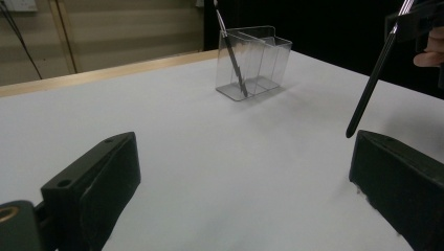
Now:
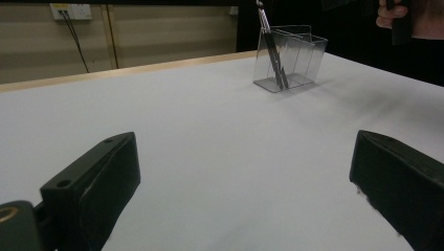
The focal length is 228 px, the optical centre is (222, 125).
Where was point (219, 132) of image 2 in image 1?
[174, 156]
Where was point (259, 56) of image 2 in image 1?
[220, 61]
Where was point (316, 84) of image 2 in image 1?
[283, 88]
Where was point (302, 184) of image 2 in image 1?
[267, 219]
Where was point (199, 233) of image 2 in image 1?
out of view
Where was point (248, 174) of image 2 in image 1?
[206, 212]
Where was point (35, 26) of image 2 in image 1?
out of view
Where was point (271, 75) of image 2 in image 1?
[235, 80]
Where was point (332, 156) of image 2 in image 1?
[300, 178]
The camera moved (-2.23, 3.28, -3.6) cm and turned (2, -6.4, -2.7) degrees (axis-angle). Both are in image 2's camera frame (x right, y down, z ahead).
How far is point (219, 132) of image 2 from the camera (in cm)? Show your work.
Same point in image 1: (174, 156)
Lens distortion: small
Without the rotation = (174, 156) rotated by (-2, 6.4, 2.7) degrees = (198, 162)
Disparity in y = 162 - 132 = 30 px
Pixels from centre = 162 - 125 = 37 px
Depth = (focal length · move down - pixels from centre · move ahead) / disparity = (228 · 3.28 - 37 · (-3.6)) / 30 = (747.84 - (-133.2)) / 30 = 881.04 / 30 = 29.4 cm
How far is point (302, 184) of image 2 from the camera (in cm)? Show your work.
Same point in image 1: (267, 219)
Lens distortion: small
Without the rotation = (267, 219) rotated by (-2, 6.4, 2.7) degrees = (290, 234)
Disparity in y = 234 - 184 = 50 px
Pixels from centre = 234 - 125 = 109 px
Depth = (focal length · move down - pixels from centre · move ahead) / disparity = (228 · 3.28 - 109 · (-3.6)) / 50 = (747.84 - (-392.4)) / 50 = 1140.24 / 50 = 22.8 cm
